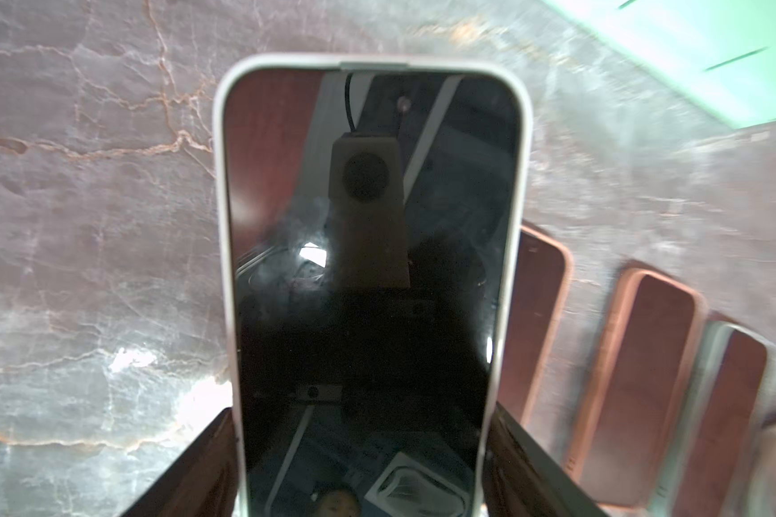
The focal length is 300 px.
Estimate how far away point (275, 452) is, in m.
0.08
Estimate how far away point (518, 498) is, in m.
0.07
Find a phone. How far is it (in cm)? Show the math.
Pixel: (340, 220)
Edges: (223, 285), (511, 285)
Size in the image = 511 - 223 = 288 px
Actual size ≈ 7.4 cm
Distance from the camera = focal length × actual size / size in the image = 300 × 7.4 / 288 = 7.7 cm
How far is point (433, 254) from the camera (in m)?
0.07
